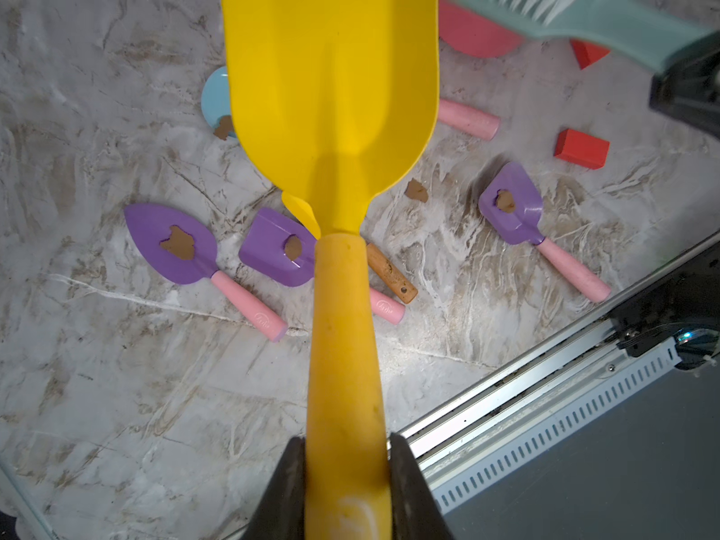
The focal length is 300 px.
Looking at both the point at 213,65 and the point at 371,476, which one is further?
the point at 213,65

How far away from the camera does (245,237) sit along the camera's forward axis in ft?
1.169

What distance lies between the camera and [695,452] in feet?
1.484

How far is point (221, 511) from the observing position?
364 mm

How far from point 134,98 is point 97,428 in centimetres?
35.9

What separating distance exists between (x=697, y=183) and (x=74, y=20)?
0.782 m

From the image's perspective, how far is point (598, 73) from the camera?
0.407m

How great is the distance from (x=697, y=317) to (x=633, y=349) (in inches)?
2.96

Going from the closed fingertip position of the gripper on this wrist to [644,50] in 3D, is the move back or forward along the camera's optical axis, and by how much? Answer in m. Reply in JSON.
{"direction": "forward", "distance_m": 0.045}

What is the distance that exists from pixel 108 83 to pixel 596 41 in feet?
1.428

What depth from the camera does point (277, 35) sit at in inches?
4.05

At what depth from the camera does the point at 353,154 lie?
0.111m

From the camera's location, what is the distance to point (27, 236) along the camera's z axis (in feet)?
1.060

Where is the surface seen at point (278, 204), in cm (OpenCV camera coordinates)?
(-9.8, -7.2, 36.0)

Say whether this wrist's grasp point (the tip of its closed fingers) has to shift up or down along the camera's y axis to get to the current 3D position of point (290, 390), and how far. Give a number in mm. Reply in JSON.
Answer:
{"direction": "down", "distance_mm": 87}

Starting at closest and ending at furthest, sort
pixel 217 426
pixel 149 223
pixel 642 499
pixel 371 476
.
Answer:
pixel 371 476, pixel 149 223, pixel 217 426, pixel 642 499

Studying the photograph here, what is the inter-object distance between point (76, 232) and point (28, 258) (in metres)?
0.059

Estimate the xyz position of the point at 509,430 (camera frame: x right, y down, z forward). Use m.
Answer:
(0.201, 0.204, 0.410)

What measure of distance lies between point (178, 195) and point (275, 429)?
28.7cm

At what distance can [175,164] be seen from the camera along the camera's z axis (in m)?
0.342

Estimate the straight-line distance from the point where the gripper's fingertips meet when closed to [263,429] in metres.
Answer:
0.326

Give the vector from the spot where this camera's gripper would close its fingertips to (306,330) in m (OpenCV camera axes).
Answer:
(-0.063, 0.016, 0.277)

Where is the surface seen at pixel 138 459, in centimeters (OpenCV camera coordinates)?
(-26.8, 21.4, 34.7)

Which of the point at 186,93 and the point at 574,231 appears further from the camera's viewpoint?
the point at 574,231

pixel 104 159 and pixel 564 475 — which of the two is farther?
pixel 564 475

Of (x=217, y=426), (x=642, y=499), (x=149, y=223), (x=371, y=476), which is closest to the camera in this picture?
(x=371, y=476)

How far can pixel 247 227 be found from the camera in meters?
0.356
